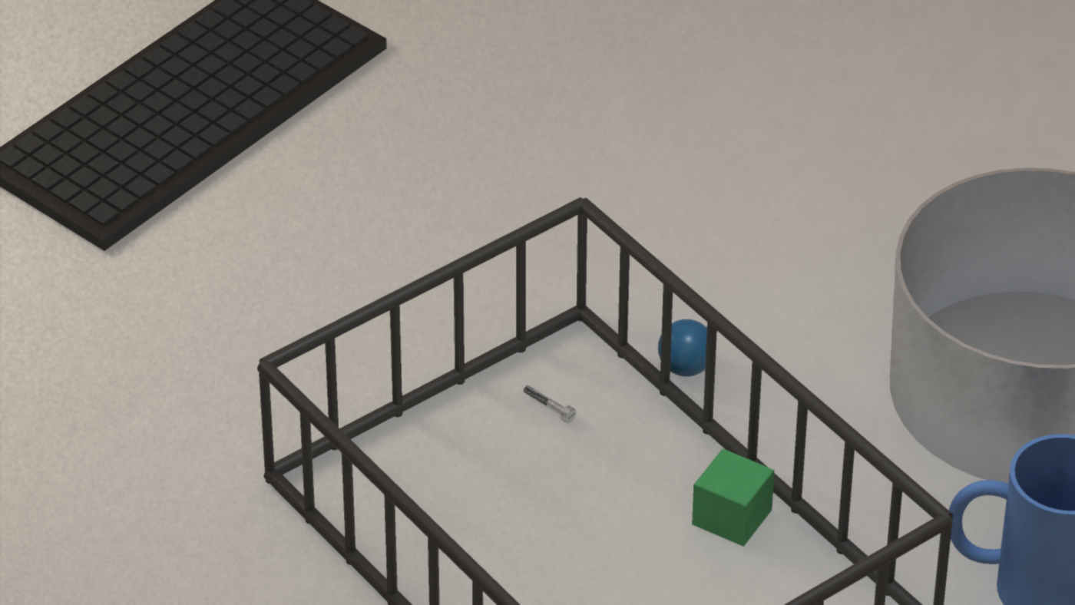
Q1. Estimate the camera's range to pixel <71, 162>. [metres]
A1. Approx. 2.97 metres.

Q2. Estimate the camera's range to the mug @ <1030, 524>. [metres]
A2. Approx. 2.61 metres.

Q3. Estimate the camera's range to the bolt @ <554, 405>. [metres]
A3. Approx. 2.80 metres.

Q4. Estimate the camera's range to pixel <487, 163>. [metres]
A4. Approx. 3.00 metres.

